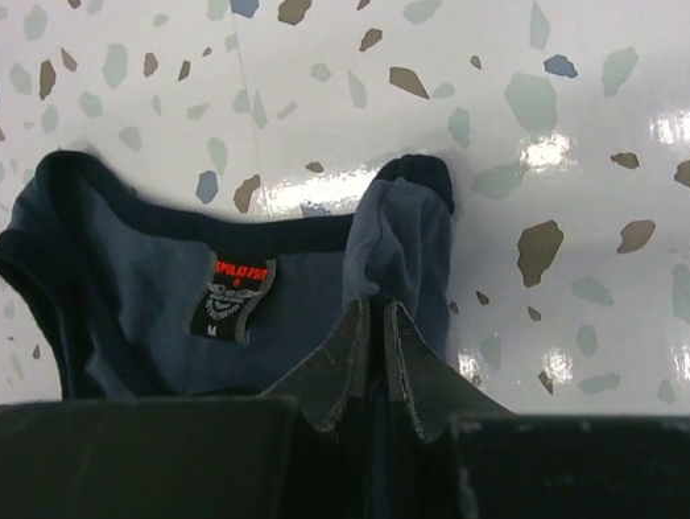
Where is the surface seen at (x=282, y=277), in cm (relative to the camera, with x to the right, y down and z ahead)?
(-2.7, 0.8, 22.9)

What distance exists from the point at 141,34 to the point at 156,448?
25.3cm

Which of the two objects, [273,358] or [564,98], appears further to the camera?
[273,358]

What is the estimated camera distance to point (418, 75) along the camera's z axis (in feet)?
0.619

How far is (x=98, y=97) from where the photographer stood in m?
0.262

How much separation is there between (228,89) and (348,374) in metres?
0.173

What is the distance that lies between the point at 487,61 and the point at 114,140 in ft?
0.608

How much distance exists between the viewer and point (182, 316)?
263mm

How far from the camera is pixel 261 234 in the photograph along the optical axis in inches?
9.01

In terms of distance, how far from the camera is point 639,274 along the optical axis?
0.168 m

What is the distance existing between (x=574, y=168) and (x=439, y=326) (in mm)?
75

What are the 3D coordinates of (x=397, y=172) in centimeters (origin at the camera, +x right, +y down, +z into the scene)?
(1.9, -3.1, 18.6)

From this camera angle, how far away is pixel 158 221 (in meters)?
0.253

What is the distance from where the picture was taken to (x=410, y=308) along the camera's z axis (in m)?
0.173

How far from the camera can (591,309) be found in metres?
0.177

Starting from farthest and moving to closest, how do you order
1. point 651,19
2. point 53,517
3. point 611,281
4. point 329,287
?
point 329,287 > point 611,281 > point 651,19 > point 53,517

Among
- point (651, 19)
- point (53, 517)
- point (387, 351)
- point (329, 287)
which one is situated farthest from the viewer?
point (329, 287)

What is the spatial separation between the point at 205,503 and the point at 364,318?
0.095 m

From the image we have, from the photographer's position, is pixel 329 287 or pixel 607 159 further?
pixel 329 287

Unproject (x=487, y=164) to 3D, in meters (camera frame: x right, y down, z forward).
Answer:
(0.052, -0.034, 0.184)

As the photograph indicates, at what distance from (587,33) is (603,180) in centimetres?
4.8

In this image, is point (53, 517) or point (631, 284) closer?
point (53, 517)

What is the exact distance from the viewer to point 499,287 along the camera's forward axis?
0.191 meters
